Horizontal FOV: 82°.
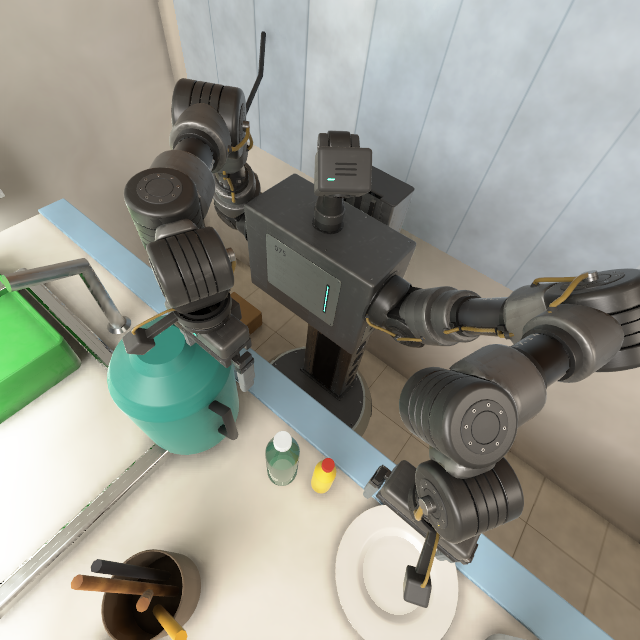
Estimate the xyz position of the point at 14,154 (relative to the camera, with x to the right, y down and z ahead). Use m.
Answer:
(-1.141, -0.618, 1.382)

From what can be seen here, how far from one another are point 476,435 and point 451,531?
9.3cm

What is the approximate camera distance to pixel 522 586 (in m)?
0.726

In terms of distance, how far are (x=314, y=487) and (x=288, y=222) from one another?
566 millimetres

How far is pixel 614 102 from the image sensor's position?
2.531 feet

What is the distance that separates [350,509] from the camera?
0.788 m

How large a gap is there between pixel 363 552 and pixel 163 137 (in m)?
1.937

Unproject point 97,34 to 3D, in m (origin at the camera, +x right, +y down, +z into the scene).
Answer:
(-0.828, -1.062, 1.376)

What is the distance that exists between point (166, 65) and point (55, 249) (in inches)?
41.26

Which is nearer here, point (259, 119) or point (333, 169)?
point (333, 169)

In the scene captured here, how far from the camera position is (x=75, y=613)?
654mm

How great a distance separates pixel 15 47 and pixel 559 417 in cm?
235.5

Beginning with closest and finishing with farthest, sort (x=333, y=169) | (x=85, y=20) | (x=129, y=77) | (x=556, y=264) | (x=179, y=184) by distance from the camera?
1. (x=179, y=184)
2. (x=333, y=169)
3. (x=556, y=264)
4. (x=85, y=20)
5. (x=129, y=77)

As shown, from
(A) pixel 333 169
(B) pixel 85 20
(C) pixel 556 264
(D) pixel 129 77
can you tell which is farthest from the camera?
(D) pixel 129 77

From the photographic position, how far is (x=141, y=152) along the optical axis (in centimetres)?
177.3

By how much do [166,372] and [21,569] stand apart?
455 mm

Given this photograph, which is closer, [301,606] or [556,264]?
[301,606]

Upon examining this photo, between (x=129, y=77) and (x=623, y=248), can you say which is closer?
(x=623, y=248)

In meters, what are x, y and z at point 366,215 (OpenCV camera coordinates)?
(0.105, -0.235, 0.833)

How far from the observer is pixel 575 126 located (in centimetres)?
83.7

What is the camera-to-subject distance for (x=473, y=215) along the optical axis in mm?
1125

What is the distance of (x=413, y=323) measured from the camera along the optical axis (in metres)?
0.699

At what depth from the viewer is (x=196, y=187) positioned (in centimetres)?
42.2
